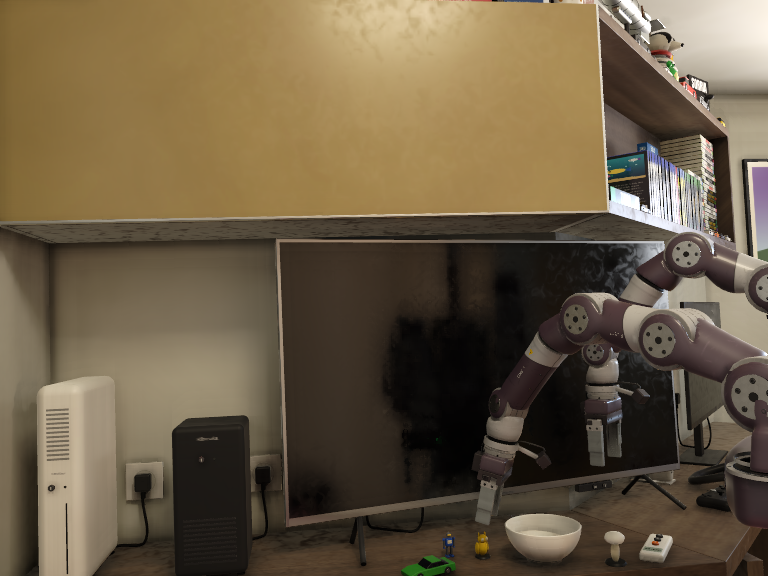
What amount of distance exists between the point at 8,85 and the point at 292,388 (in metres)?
0.80

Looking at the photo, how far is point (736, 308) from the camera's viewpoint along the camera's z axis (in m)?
2.97

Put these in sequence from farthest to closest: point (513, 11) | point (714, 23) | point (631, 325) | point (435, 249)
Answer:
point (714, 23) > point (435, 249) > point (513, 11) > point (631, 325)

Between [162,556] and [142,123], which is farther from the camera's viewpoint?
[162,556]

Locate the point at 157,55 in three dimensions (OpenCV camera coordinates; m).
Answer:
(-0.443, -0.455, 1.314)

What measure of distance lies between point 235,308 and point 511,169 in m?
0.72

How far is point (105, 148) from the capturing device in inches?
50.89

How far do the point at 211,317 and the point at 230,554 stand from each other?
54.3 cm

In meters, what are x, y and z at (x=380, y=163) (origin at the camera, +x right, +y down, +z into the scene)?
(-0.007, -0.252, 1.358)

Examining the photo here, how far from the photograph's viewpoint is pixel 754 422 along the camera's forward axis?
0.91 m

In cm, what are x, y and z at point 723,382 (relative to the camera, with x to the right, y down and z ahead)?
(48.1, 13.4, 95.2)

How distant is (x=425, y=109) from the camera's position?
1.38 m

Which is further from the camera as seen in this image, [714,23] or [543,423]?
[714,23]

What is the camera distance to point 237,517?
1314 millimetres

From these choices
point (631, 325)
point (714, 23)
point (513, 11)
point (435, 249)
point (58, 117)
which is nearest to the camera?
point (631, 325)

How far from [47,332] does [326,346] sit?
650 mm

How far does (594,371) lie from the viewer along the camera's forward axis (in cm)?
142.7

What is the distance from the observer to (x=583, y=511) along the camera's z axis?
65.13 inches

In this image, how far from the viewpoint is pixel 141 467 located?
1.55m

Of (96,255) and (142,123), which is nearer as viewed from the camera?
(142,123)

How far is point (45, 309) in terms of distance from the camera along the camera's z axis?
1524 mm

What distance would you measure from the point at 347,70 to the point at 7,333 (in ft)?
2.80

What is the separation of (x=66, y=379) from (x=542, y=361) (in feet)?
3.51
